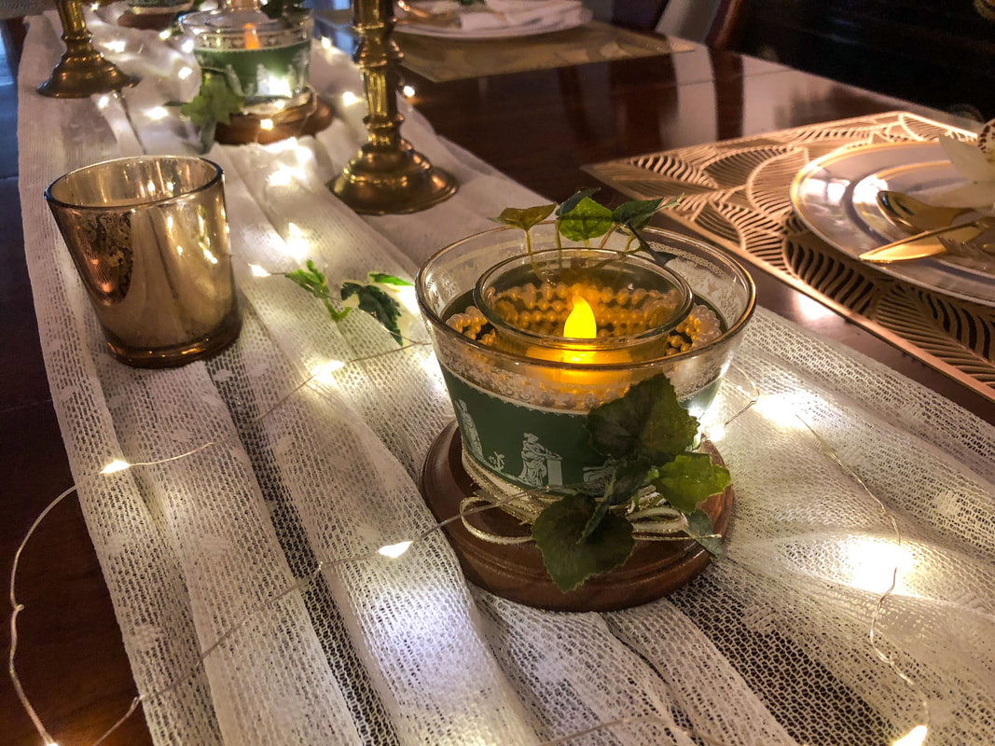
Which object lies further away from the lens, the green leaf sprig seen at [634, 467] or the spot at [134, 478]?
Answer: The spot at [134, 478]
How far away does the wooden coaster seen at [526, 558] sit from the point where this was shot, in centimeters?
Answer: 39.4cm
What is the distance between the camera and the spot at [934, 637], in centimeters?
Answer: 37.0cm
